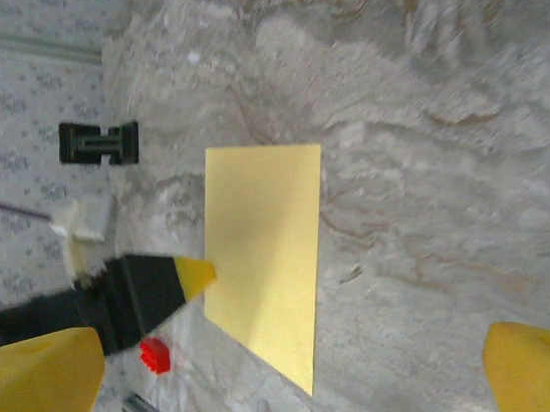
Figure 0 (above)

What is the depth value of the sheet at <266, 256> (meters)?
0.342 metres
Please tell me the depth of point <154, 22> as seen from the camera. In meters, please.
0.558 metres
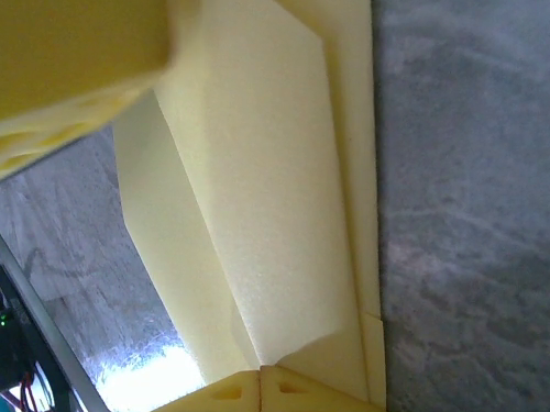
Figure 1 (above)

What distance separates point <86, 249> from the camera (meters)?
0.182 metres
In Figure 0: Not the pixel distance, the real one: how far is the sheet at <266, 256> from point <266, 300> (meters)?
0.038 metres
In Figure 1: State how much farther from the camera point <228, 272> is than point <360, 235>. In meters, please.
0.025 metres
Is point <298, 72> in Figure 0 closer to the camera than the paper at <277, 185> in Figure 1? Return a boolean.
false
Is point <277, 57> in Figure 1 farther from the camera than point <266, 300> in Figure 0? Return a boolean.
false
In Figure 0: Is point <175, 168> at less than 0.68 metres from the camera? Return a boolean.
true
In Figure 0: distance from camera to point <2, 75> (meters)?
0.752 metres
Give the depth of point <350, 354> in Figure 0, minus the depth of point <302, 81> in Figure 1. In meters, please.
0.197 metres
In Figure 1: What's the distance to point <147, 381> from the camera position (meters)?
0.157 metres
